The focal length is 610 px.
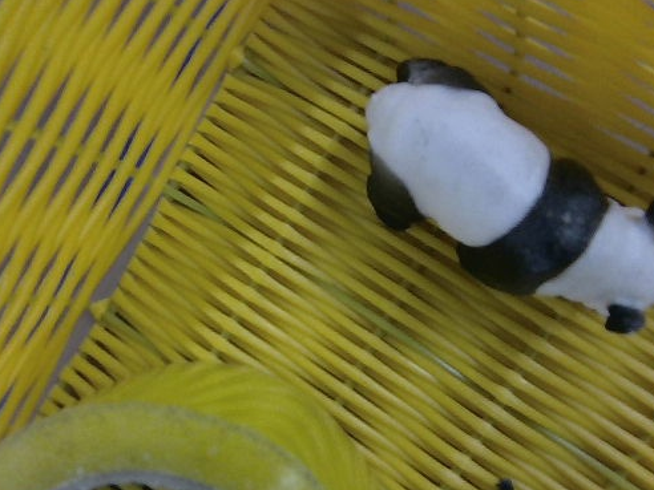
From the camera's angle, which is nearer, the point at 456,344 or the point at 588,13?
the point at 588,13

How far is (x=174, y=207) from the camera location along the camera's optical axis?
0.186m

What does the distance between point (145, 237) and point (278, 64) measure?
6.6 cm

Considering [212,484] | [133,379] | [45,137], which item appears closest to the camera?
[212,484]

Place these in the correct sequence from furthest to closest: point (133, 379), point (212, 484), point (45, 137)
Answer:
point (133, 379), point (45, 137), point (212, 484)

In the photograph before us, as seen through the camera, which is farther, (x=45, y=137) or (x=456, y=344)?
(x=456, y=344)

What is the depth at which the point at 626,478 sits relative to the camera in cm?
17.1

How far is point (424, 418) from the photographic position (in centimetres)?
17.9

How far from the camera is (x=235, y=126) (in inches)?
7.28

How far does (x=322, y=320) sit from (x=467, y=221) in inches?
2.47

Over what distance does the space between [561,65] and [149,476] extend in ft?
0.453

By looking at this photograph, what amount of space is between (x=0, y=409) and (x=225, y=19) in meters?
0.131

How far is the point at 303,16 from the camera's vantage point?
0.596 feet

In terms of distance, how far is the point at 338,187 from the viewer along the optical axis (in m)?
0.182

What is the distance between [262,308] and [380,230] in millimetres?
42

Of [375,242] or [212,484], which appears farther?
[375,242]

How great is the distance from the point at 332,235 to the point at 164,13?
2.99 inches

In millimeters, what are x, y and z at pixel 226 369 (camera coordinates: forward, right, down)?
(176, -29, 36)

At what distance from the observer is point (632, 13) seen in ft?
0.432

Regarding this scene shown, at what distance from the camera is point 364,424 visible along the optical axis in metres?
0.180

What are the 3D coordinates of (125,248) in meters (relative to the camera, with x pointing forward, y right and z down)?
(0.186, -0.062, 0.001)

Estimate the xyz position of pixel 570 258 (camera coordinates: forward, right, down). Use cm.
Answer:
(13.1, 5.1, 0.3)

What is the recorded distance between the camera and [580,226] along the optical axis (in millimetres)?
130
